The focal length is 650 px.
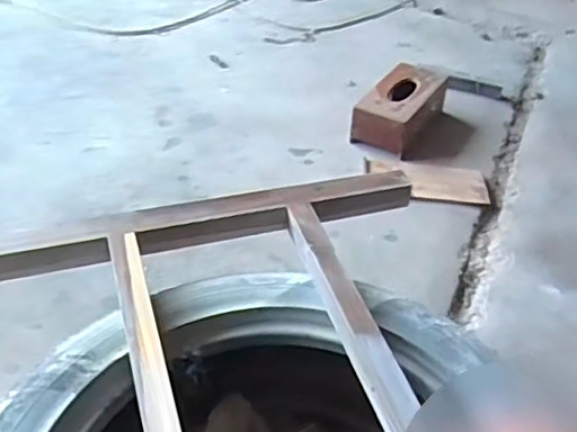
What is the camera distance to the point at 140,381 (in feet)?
2.061

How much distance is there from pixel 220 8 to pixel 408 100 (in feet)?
2.785

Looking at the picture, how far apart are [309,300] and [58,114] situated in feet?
3.197

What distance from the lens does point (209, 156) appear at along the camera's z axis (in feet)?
4.541

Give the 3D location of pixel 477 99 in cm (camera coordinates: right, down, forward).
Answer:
(47.2, -29.2, 158.2)

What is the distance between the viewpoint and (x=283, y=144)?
4.635 ft

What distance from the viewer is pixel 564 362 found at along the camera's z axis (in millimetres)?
932

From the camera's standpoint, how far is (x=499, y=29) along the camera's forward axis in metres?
2.005

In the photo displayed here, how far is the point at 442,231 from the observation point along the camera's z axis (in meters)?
1.212

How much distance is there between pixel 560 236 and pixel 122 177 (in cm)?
86.4

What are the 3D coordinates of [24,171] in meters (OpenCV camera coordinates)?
(-0.510, -0.085, 1.346)

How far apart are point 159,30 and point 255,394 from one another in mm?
1274

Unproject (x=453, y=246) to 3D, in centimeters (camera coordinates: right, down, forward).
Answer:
(31.0, 5.8, 118.2)

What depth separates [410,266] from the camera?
112.9 cm

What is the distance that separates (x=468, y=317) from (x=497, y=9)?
1.415 metres

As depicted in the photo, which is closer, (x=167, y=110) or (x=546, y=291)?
(x=546, y=291)

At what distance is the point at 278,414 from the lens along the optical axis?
2.948 ft

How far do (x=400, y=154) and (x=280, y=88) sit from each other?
0.395 metres

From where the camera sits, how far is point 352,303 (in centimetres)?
70.9

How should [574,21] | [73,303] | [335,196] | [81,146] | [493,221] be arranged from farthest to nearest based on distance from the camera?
[574,21] → [81,146] → [493,221] → [73,303] → [335,196]

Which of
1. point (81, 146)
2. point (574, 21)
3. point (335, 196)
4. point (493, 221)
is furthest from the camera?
point (574, 21)

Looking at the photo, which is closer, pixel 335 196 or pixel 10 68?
pixel 335 196
